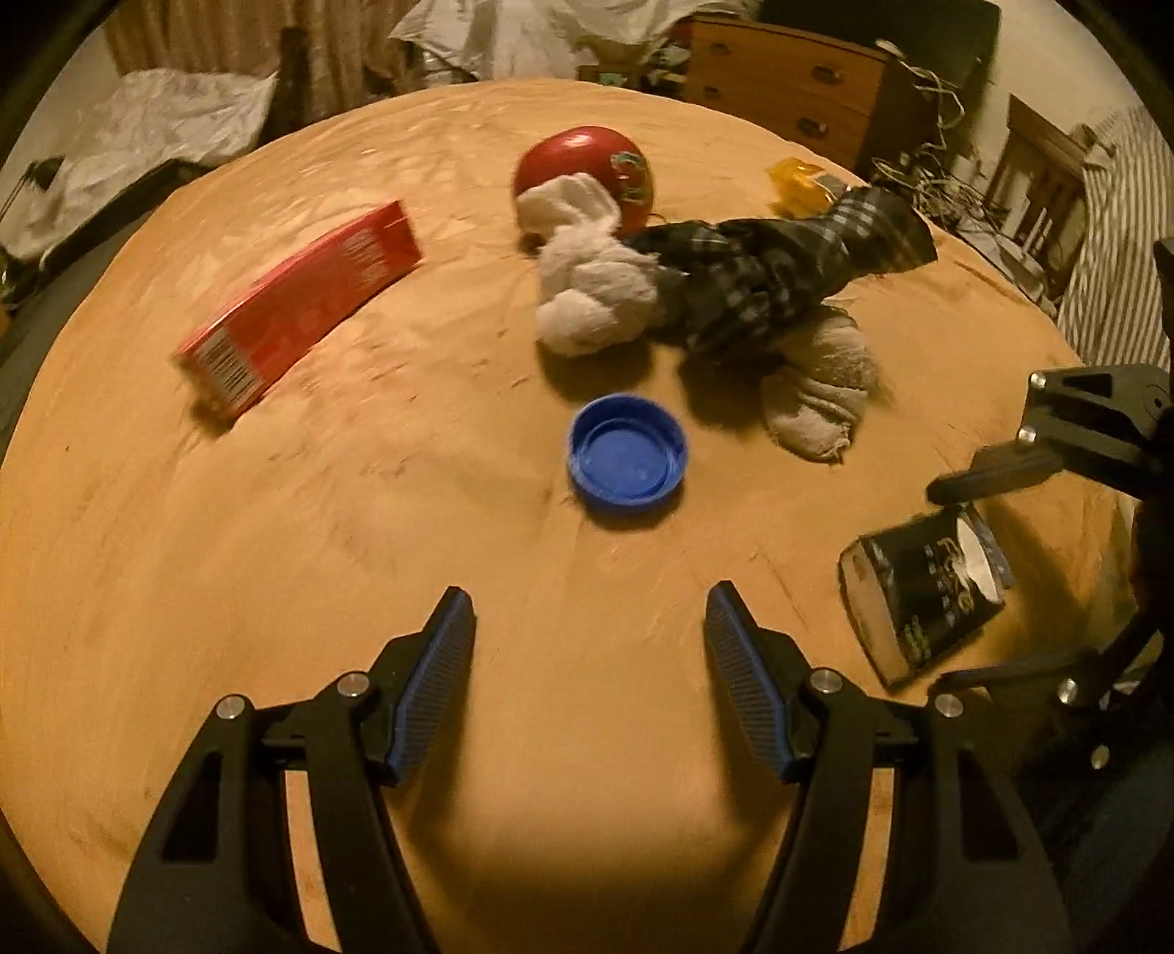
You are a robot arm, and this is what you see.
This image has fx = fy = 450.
**To crop the red ball out of the photo while keeping the blue bottle cap at (628, 461), which edge should you trim from: bottom or top?**
top

**Someone facing the camera is told to glance toward the red box at (301, 301). With 12 o'clock straight ahead, should they glance nearer 9 o'clock or 3 o'clock?**
3 o'clock

